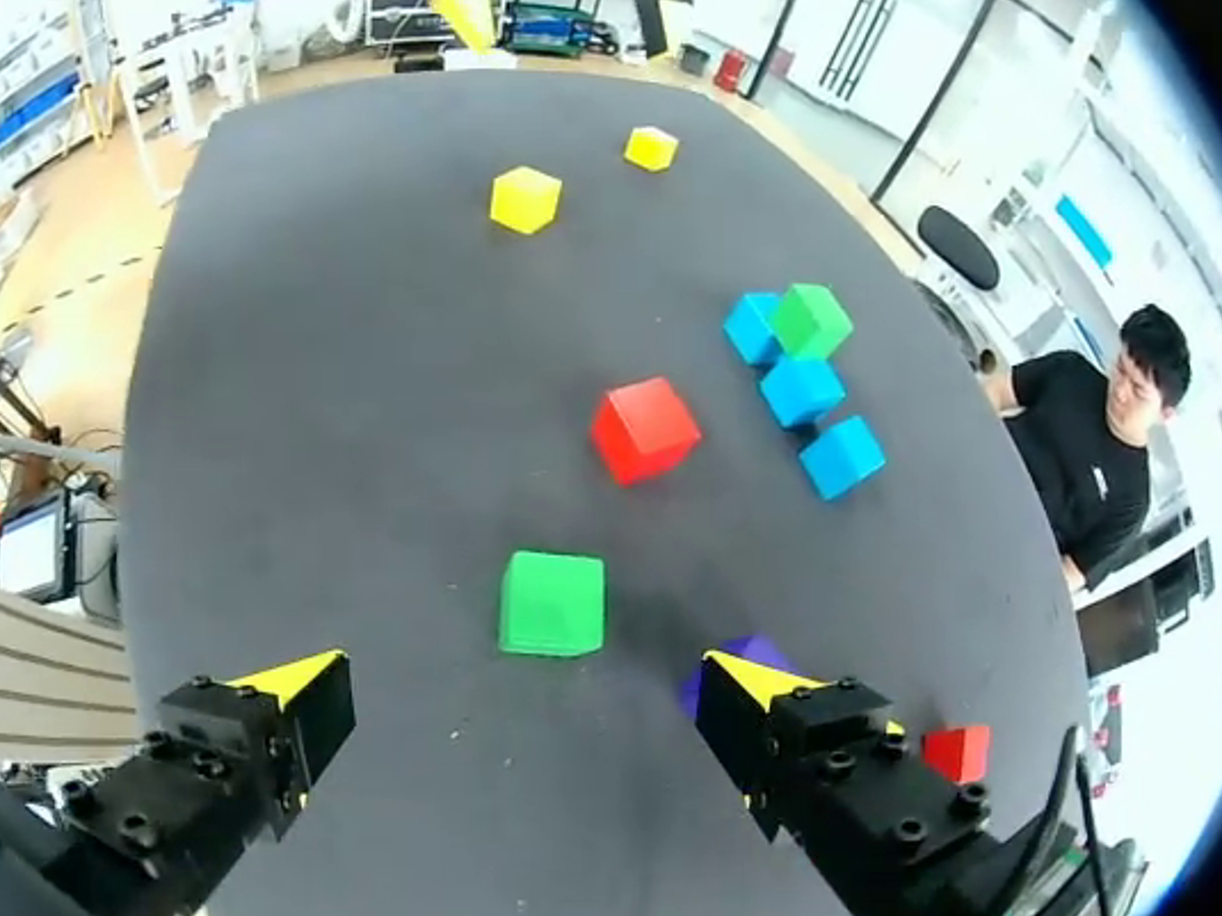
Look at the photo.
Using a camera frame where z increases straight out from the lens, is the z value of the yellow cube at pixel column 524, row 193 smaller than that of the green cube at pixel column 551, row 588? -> No
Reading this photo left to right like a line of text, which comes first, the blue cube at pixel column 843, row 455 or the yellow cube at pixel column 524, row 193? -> The yellow cube
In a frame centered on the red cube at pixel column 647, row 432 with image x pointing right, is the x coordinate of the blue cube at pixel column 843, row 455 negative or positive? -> Positive
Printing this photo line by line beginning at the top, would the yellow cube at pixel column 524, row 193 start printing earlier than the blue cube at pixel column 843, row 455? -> Yes
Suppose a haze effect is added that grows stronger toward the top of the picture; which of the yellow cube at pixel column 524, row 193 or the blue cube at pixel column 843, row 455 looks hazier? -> The yellow cube
